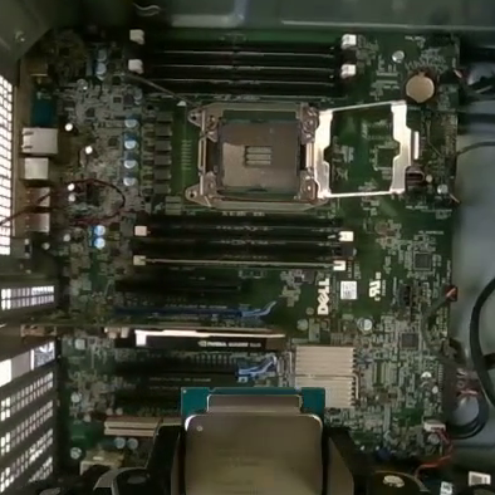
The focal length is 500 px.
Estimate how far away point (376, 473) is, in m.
0.12
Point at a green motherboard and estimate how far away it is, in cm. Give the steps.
Pixel: (251, 235)
Edges: (52, 246), (450, 246)
Size in pixels = 450 - 52 = 398 px
Real size ≈ 29.2 cm
Depth = focal length × real size / size in pixels = 500 × 29.2 / 398 = 36.7 cm
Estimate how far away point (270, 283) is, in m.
0.36
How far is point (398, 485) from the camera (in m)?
0.11
